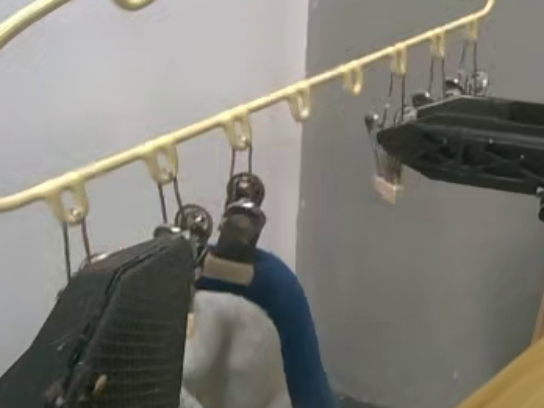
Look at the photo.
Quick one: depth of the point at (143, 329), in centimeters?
The estimated depth of the point at (143, 329) from the camera is 8.4 centimeters.

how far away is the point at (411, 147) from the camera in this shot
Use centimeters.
Seen from the camera, the point at (411, 147) lies at a depth of 24.6 centimeters.

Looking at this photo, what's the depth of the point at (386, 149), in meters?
The point at (386, 149) appears at a camera distance of 0.253 meters.

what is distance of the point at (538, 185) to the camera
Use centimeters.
Measured from the camera, the point at (538, 185) is 23.2 centimeters away.

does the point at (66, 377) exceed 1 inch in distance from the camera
yes

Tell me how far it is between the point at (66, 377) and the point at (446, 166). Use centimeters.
The distance separating the point at (66, 377) and the point at (446, 166) is roughly 20.0 centimeters.

